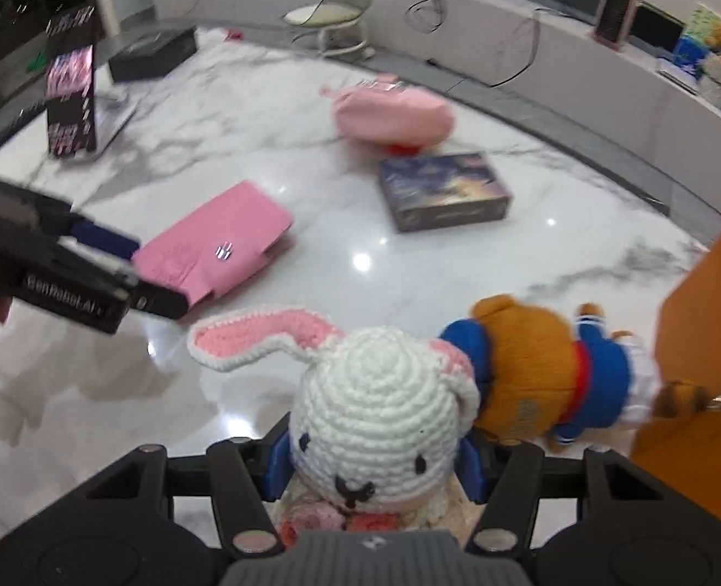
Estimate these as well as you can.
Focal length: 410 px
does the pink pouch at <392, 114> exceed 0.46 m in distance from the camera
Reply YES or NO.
NO
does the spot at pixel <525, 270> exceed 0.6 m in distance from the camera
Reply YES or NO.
NO
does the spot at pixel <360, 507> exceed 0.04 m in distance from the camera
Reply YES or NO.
YES
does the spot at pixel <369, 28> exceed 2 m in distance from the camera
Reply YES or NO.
NO
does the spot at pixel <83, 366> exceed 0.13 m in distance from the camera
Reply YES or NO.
YES
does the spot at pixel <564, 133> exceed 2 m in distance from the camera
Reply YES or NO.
NO
